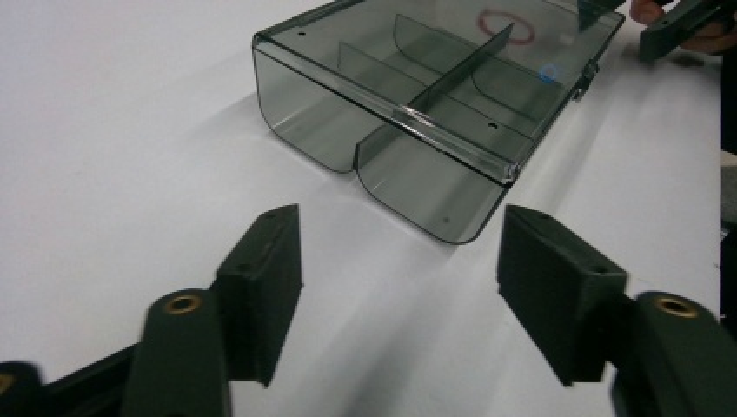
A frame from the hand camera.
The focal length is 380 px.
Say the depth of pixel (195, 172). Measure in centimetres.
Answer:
17.5
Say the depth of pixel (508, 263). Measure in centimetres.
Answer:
9.5
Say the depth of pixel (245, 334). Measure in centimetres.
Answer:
6.9
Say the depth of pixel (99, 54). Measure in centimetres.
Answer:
22.3
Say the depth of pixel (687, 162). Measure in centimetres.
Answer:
23.4
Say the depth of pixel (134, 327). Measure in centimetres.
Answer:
12.9
